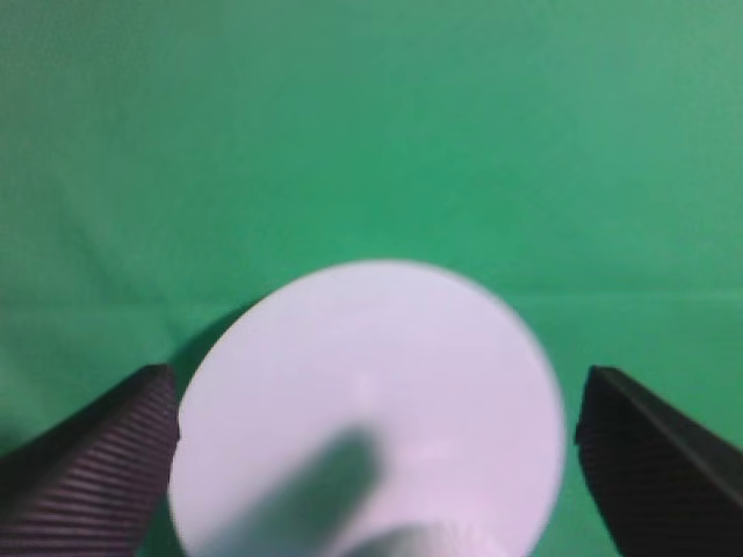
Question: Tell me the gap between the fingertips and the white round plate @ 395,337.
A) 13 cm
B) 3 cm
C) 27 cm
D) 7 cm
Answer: D

